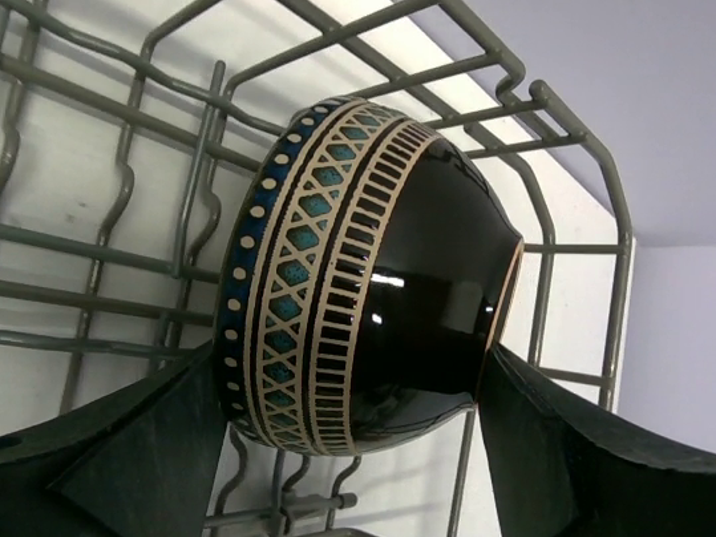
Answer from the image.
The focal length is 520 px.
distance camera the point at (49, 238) around 0.143 m
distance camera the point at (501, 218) around 0.136 m
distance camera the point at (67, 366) around 0.150 m
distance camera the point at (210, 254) around 0.182 m
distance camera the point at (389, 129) around 0.125 m
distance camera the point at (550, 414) around 0.088 m
